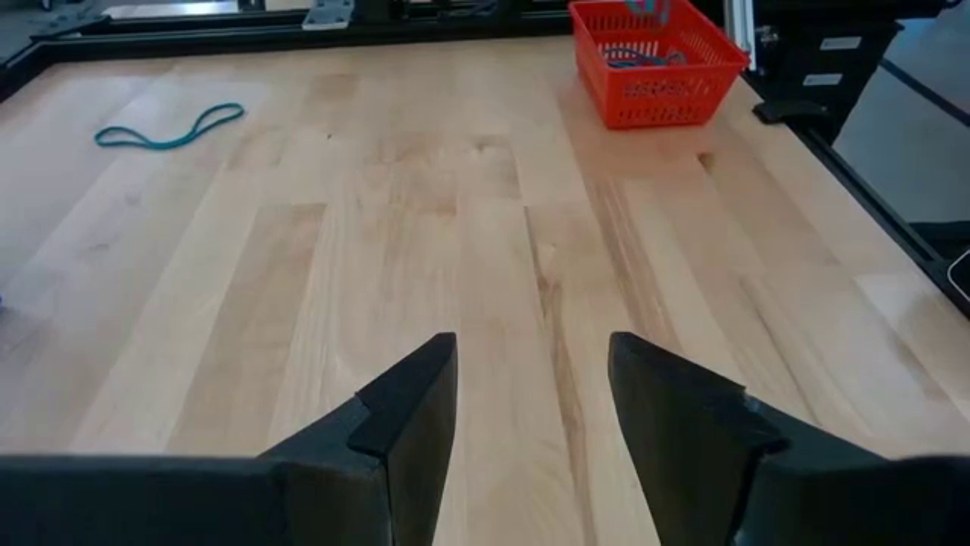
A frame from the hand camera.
Question: how far to strafe and how far to raise or lower to aim at the red basket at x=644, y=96
A: 10.9cm to the right, then 5.8cm down
B: 10.9cm to the left, then 5.8cm up
C: 10.9cm to the right, then 5.8cm up
D: 10.9cm to the left, then 5.8cm down
Answer: C

Question: find the forward offset of the red basket from the fingertips along the approach axis
A: 53.3cm
B: 30.7cm
Answer: B

